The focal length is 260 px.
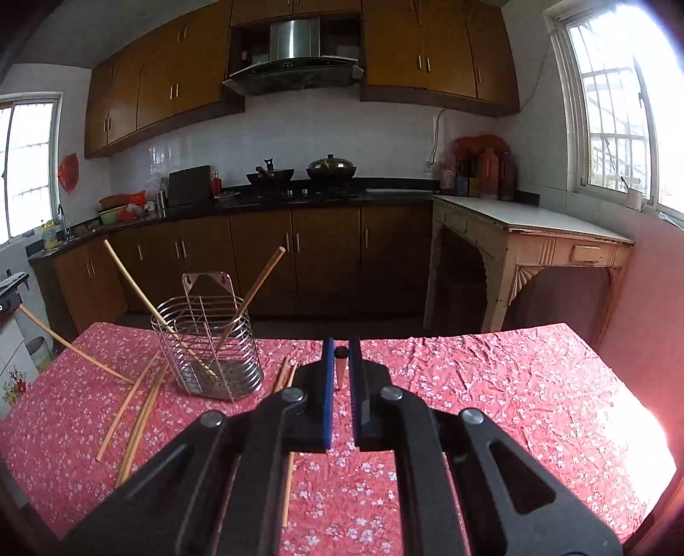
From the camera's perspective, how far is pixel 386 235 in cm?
144.3

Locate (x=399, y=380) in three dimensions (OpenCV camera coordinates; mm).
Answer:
(89, 155, 372)

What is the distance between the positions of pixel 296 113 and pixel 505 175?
1.569 metres

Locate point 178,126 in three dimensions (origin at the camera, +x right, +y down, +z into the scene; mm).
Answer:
(-1337, -1251, 1577)

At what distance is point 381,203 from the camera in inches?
54.03

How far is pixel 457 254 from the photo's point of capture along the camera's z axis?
4.520 ft

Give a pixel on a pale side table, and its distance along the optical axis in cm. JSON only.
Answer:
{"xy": [530, 240], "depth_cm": 60.9}

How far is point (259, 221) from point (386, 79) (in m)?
1.166

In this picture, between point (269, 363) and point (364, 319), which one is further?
point (364, 319)

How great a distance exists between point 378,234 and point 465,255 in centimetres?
52.0

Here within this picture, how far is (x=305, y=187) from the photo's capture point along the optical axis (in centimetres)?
168.4

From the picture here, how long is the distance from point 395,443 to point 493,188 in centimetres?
185.0

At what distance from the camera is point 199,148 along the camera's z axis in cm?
173.4

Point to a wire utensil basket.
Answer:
[210,347]

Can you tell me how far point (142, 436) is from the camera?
236mm

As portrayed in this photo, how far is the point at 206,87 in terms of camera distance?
1234 mm

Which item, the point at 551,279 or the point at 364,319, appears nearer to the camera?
the point at 551,279

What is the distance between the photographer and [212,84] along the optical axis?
4.021ft

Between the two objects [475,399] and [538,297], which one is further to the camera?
[538,297]
